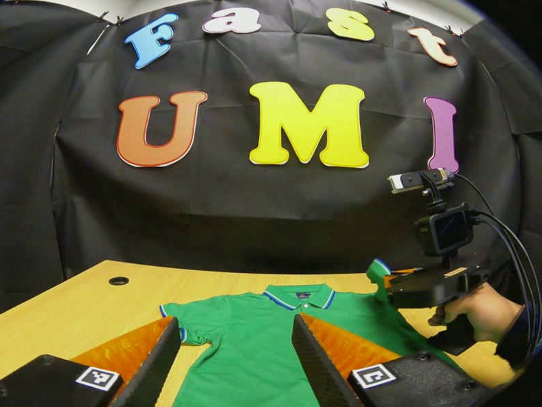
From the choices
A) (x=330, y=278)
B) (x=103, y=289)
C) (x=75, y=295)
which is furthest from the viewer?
(x=330, y=278)

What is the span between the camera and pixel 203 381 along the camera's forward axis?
18.0 cm

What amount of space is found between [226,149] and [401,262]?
25.87 inches

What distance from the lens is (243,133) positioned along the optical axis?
22.24 inches

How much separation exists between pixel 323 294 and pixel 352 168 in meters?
0.370

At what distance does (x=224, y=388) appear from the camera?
0.571ft

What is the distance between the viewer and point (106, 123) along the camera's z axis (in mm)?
519

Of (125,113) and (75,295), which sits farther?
(125,113)

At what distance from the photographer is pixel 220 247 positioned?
0.584m

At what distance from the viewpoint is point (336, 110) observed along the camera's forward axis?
0.548 meters

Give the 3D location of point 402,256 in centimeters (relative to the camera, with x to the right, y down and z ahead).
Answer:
(42.5, 17.6, 59.5)

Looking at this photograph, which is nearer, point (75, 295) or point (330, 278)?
point (75, 295)

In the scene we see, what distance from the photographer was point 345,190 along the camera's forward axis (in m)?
0.568

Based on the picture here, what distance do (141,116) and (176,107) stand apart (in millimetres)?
120

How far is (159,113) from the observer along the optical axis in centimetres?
55.6

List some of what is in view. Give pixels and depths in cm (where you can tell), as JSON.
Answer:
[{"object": "wooden table", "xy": [80, 309], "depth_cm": 26.4}, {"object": "sleeve", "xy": [377, 271]}, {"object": "green polo shirt", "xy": [259, 356], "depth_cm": 24.5}]

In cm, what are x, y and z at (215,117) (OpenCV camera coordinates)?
(-14.8, -27.9, 56.3)

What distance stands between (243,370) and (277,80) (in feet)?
2.439
